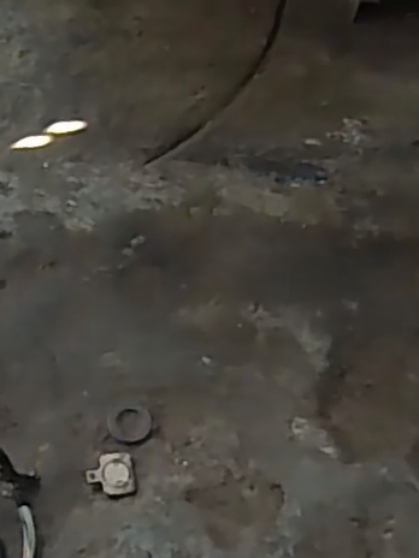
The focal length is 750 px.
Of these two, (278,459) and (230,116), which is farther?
(230,116)

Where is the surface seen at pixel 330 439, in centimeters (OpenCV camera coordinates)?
(14.7, 19.7, 95.7)

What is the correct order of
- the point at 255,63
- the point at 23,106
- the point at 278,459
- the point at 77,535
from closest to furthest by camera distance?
1. the point at 77,535
2. the point at 278,459
3. the point at 23,106
4. the point at 255,63

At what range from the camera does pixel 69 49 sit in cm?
141.7

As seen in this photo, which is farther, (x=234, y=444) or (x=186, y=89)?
(x=186, y=89)

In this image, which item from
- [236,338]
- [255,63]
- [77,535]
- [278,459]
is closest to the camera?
[77,535]

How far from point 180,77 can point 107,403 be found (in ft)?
2.262

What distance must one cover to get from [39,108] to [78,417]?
2.024ft

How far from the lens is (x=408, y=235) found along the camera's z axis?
120.9 cm

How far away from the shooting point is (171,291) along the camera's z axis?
1088 millimetres

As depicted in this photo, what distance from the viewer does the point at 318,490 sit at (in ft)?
2.963

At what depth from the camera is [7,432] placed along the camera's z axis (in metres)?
0.911

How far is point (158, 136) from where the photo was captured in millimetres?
1281

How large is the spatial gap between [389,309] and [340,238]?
0.146 m

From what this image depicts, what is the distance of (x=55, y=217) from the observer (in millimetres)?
1142

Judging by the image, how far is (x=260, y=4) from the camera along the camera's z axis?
1.607m

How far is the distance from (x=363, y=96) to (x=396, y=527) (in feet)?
2.706

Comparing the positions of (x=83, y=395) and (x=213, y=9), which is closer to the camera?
(x=83, y=395)

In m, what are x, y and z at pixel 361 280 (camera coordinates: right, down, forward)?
(0.226, 0.001, 1.147)

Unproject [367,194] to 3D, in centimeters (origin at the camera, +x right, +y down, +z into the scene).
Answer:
(26.4, -14.4, 127.2)

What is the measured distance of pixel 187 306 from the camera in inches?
42.20

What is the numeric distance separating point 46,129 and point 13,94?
0.400 ft

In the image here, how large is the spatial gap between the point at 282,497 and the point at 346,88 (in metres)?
0.843
